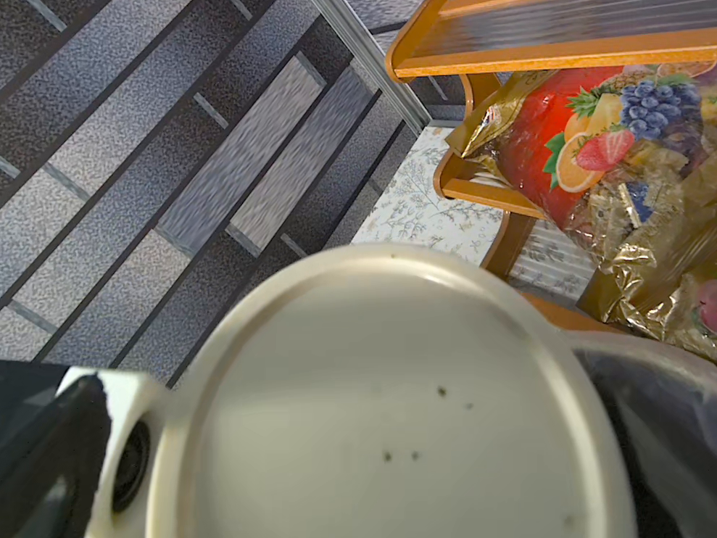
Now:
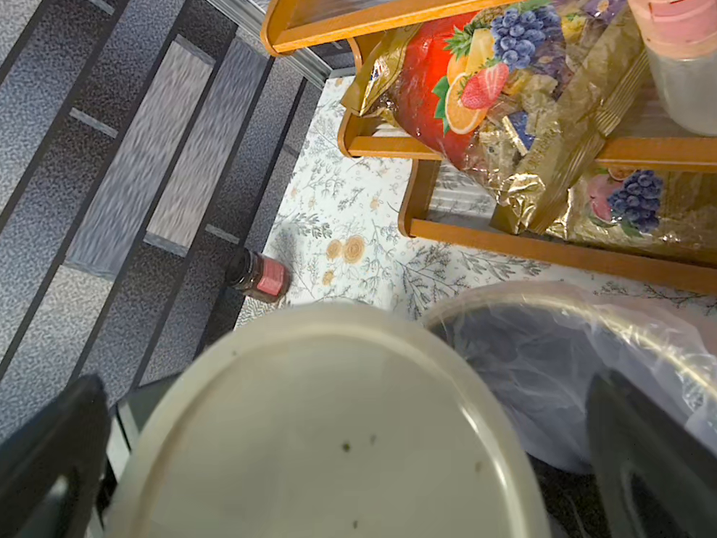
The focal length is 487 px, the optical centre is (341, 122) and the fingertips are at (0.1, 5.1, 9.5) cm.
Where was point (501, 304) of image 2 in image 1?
[598, 351]
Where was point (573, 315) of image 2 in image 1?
[682, 380]
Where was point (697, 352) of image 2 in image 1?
out of view
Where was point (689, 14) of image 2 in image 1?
out of view
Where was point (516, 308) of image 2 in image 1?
[616, 360]
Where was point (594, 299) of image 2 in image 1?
[710, 369]
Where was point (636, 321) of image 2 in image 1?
out of view
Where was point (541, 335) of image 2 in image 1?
[641, 396]
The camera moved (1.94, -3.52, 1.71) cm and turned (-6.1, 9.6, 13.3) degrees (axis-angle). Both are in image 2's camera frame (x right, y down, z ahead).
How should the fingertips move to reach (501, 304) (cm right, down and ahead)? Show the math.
In image 1: (598, 351)
Lens distortion: small
Without the rotation = (598, 351) rotated by (6.1, -9.6, -13.3) degrees = (529, 228)
Parallax in y = 228 − 304 = -76 px
Pixels from centre = 228 − 122 = 106 px
Depth = (focal length × move down − pixels from centre × move ahead) / parallax = (487 × (-3.52) − 106 × 1.71) / (-76) = (-1714.24 − 181.26) / (-76) = -1895.5 / (-76) = 24.9 cm
Right of the camera ≈ 8.2 cm
Down from the camera ≈ 8.6 cm
From the fingertips = (right, down, depth) − fingertips = (8.2, 8.6, 24.9) − (0.1, 5.1, 9.5) = (8.1, 3.5, 15.4) cm
Between the fingers? no
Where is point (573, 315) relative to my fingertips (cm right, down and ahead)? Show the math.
In image 1: (682, 380)
Lens distortion: small
Without the rotation = (682, 380) rotated by (6.1, -9.6, -13.3) degrees = (599, 232)
Parallax in y = 232 − 315 = -83 px
Pixels from centre = 232 − 122 = 110 px
Depth = (focal length × move down − pixels from centre × move ahead) / parallax = (487 × (-3.52) − 110 × 1.71) / (-83) = (-1714.24 − 188.1) / (-83) = -1902.34 / (-83) = 22.9 cm
Right of the camera ≈ 10.9 cm
Down from the camera ≈ 8.5 cm
From the fingertips = (right, down, depth) − fingertips = (10.9, 8.5, 22.9) − (0.1, 5.1, 9.5) = (10.8, 3.4, 13.4) cm
Between the fingers? no
